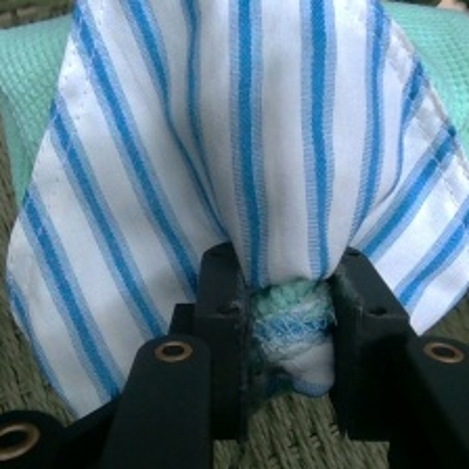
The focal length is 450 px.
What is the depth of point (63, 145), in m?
0.098
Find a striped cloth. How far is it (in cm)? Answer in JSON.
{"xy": [252, 130], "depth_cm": 8.3}
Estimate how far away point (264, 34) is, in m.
0.081
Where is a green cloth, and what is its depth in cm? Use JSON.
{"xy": [24, 51], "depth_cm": 10.8}
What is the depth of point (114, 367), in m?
0.101
